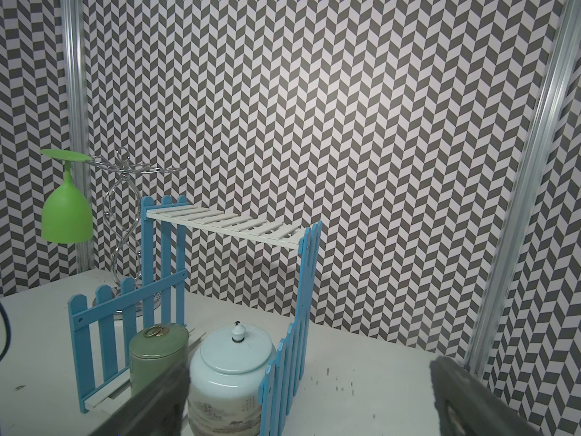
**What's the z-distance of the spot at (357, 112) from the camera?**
0.56 m

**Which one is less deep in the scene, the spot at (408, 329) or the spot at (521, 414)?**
the spot at (521, 414)

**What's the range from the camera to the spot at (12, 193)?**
0.66 m

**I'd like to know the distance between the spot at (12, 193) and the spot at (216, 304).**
0.61 m

